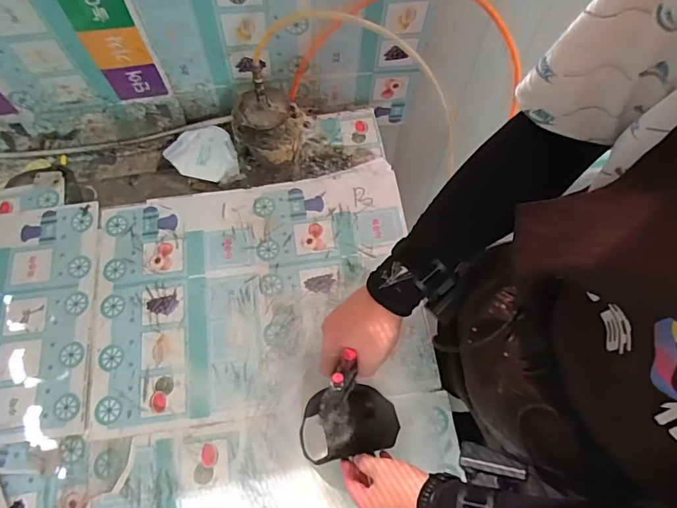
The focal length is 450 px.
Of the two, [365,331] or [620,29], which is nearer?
[620,29]

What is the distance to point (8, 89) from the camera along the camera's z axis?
2.430 ft

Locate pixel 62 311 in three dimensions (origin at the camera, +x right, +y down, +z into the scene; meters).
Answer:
(-0.453, 0.095, 0.741)

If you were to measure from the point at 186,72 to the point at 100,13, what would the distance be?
0.149m

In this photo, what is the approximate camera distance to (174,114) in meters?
0.841

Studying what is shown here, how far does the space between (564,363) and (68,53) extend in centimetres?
79.5

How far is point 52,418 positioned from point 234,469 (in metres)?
0.291

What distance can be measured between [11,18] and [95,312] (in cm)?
44.5

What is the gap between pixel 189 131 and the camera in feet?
2.742

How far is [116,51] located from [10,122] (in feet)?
0.892

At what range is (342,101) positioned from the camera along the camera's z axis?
0.893 meters

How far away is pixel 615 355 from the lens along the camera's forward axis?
32.3 cm

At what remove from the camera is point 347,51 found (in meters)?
0.780

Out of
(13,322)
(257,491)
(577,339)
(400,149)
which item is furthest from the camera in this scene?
(400,149)

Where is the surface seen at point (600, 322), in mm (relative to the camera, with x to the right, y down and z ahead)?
(199, 52, 342)

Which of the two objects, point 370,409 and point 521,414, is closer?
point 521,414

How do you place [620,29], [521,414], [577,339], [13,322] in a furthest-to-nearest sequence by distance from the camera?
1. [13,322]
2. [521,414]
3. [577,339]
4. [620,29]

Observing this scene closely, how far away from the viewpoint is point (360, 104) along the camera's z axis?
0.909 m

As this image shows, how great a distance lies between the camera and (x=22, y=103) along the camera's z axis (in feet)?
2.527

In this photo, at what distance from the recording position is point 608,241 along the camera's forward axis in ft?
0.929

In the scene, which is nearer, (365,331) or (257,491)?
(365,331)

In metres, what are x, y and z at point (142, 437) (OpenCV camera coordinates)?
(-0.289, 0.272, 0.665)

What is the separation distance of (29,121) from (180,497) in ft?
2.257
